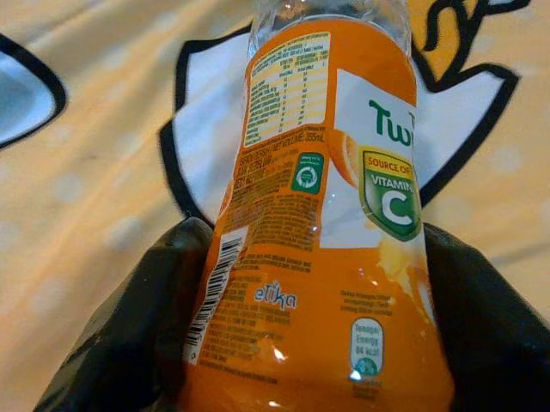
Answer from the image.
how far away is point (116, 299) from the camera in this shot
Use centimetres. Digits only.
6.6

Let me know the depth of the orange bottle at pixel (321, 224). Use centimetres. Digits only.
6.7

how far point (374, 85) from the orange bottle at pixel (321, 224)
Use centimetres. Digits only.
4.0

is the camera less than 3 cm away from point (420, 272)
no

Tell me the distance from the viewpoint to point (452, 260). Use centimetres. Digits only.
7.4

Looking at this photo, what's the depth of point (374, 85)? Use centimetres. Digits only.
8.4

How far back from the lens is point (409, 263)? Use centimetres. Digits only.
6.6

